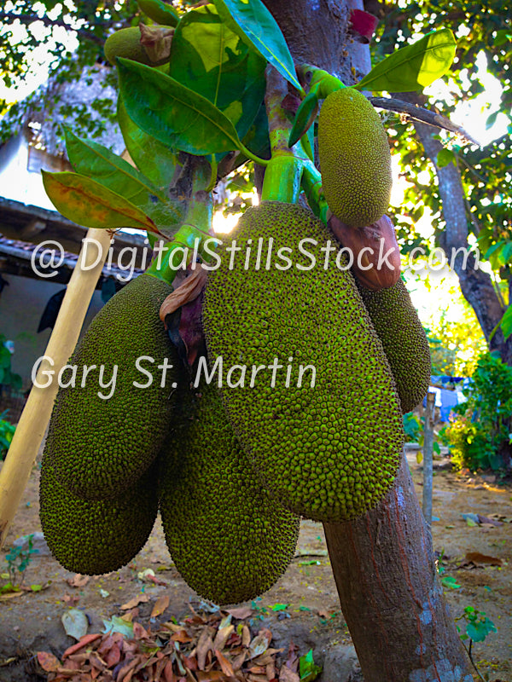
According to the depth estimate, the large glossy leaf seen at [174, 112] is 0.891 meters from the camera.
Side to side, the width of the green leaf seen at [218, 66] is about 0.094 meters.
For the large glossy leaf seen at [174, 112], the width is 0.075 meters.
